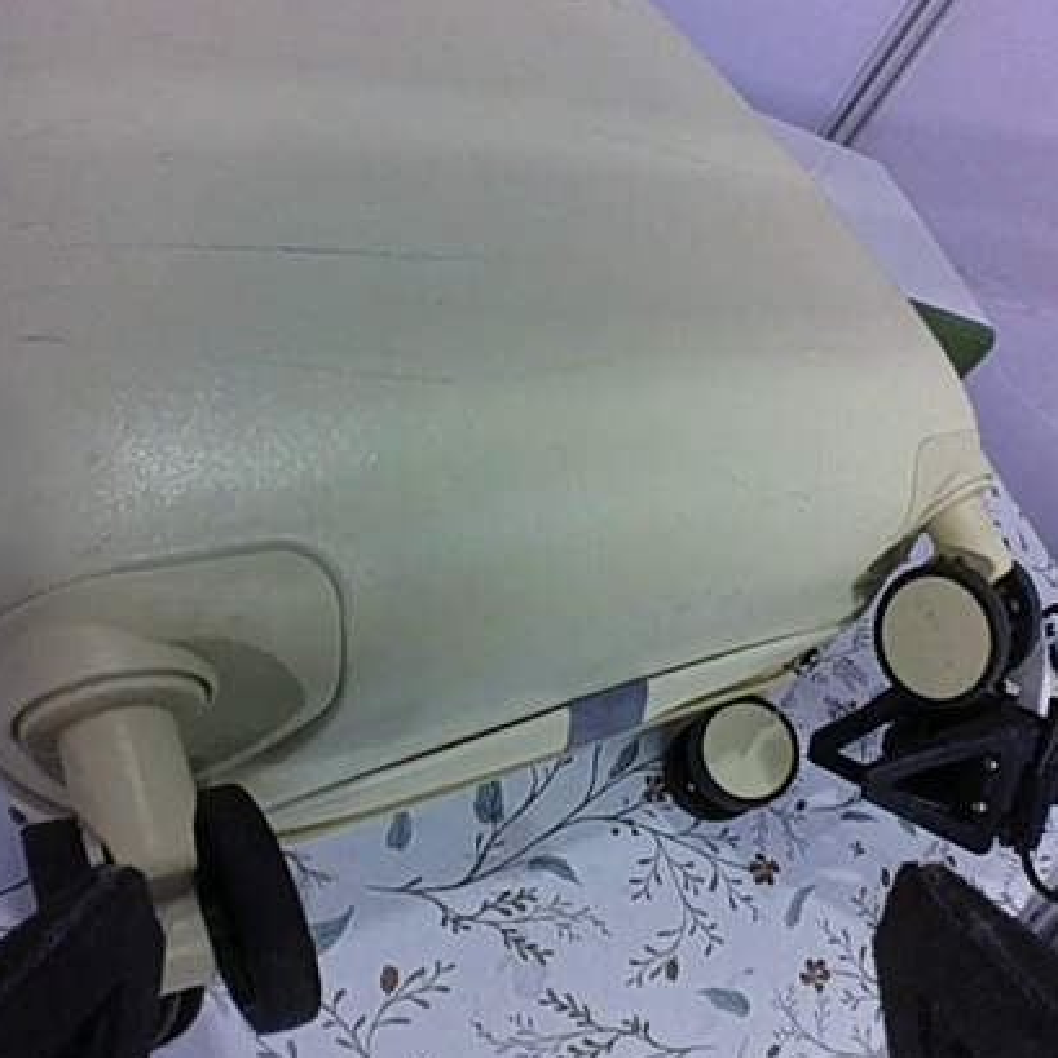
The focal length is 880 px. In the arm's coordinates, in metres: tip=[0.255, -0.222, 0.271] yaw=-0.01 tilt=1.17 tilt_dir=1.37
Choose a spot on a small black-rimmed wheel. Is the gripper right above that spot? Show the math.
Small black-rimmed wheel: at (247, 885)
Where the gripper would land: (241, 1022)
Offset right in the image ≈ -0.025 m
Offset up in the image ≈ 0.016 m
Image right, in the arm's axes = (cos(yaw), sin(yaw)) = (cos(-0.01), sin(-0.01)) = (1.000, -0.010)
Image up, in the arm's axes = (-sin(yaw), cos(yaw)) = (0.010, 1.000)
Move = offset right × image right + offset up × image up = -0.025 × (1.000, -0.010) + 0.016 × (0.010, 1.000) = (-0.025, 0.016) m
New position = tip + move = (0.255, -0.222) + (-0.025, 0.016) = (0.230, -0.206) m
Length of the move = √((-0.025)² + 0.016²) = 0.030 m
Lined up (within 0.02 m)? 0.030 ≥ 0.02, so no
